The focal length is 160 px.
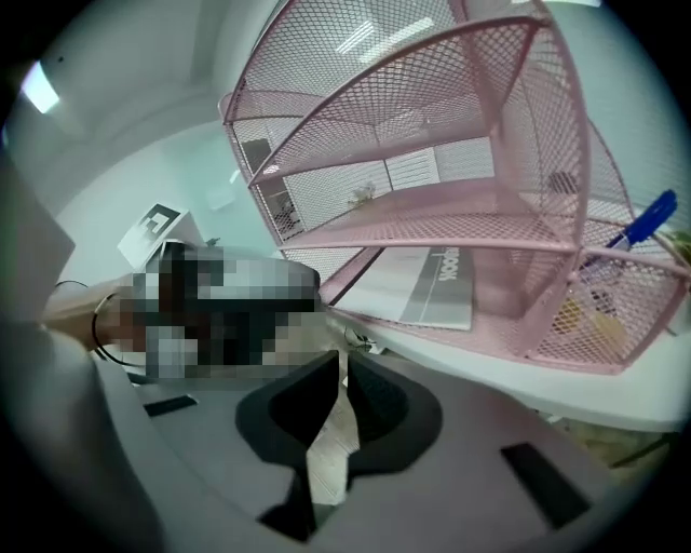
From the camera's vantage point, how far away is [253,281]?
0.327ft

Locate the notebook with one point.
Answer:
(416, 282)

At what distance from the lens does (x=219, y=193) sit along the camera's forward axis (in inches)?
56.64

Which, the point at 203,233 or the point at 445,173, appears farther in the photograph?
the point at 203,233

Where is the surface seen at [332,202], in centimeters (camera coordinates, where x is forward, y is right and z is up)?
(96.4, -8.9, 43.7)

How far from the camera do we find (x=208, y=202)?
54.37 inches

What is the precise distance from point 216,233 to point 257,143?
148.1 centimetres

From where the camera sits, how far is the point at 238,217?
161.6cm

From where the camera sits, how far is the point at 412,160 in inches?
20.68

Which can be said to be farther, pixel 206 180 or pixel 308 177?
pixel 206 180

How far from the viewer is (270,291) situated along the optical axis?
10.3 centimetres

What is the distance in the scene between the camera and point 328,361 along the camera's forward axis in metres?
0.089

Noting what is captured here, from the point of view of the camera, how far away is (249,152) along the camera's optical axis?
162.6 centimetres

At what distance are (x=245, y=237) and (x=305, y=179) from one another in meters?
1.159

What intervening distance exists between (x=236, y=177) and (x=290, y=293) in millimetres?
2187

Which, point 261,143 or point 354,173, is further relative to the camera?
point 261,143

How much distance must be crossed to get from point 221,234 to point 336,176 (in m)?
1.506

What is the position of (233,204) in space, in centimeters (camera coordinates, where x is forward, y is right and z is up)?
(156.2, -128.1, 77.7)
